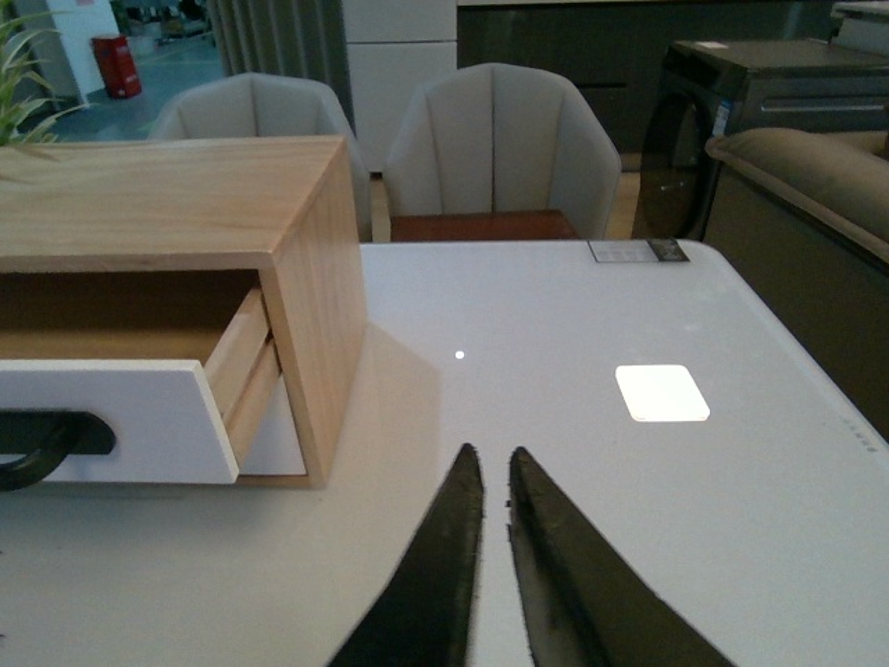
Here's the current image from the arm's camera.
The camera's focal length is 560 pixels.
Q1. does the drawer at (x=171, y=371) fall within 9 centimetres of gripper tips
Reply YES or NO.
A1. NO

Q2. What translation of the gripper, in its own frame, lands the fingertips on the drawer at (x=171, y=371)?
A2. left: 13.4 centimetres / down: 7.0 centimetres / forward: 13.5 centimetres

